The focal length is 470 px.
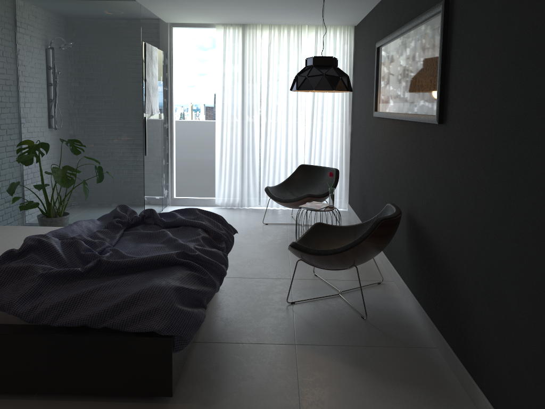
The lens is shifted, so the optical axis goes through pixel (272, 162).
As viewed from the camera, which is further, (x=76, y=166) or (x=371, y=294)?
(x=76, y=166)

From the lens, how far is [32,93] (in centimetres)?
527

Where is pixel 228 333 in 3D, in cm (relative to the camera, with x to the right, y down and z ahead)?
(-28, 107, 296)

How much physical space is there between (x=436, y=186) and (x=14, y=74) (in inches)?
182

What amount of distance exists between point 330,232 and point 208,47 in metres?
3.58

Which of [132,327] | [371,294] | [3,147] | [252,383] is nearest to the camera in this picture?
[132,327]

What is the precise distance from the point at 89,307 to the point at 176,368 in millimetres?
528

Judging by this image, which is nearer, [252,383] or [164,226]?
[252,383]

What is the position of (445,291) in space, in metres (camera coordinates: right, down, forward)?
(1.01, 0.75, 2.73)

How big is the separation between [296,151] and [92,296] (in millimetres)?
4324

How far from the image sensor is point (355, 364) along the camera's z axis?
8.62 feet

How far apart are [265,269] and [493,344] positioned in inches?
89.3

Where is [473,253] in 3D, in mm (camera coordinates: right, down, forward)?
(1007, 457, 2357)

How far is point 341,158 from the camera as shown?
640cm

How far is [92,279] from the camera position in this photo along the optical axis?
2.50 meters

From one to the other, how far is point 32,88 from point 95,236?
292 cm

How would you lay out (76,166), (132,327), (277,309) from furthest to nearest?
(76,166), (277,309), (132,327)

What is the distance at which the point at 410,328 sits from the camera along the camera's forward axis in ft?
10.1

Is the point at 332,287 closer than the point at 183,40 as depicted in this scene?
Yes

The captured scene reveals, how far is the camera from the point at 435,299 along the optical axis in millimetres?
2900

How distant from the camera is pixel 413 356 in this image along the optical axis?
2.73 metres

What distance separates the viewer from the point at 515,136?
1.96m

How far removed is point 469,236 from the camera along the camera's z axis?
2.41 m
